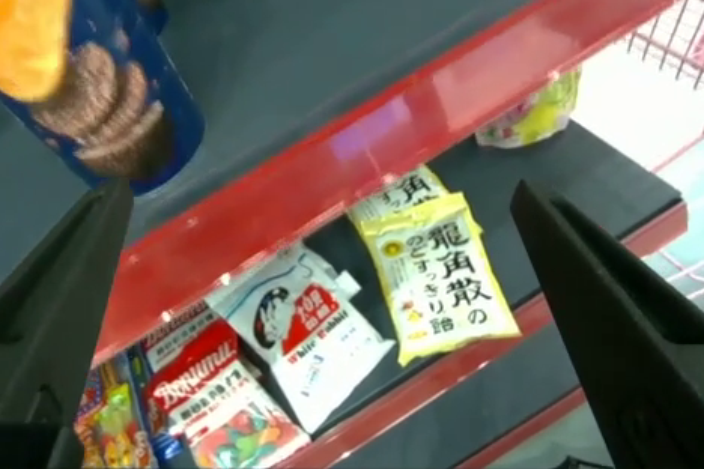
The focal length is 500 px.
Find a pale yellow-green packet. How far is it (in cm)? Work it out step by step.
Location: (447, 304)
Endpoints: (383, 294), (487, 263)
Size in the image = √((487 − 383)² + (294 − 263)²) = 109 px
Physical size ≈ 12.4 cm
Depth = focal length × physical size ÷ size in the image = 500 × 12.4 ÷ 109 = 56.9 cm
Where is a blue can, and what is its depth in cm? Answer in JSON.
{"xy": [23, 2], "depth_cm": 15.3}
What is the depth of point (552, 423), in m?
0.85
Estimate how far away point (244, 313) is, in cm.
59.8
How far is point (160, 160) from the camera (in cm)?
21.6
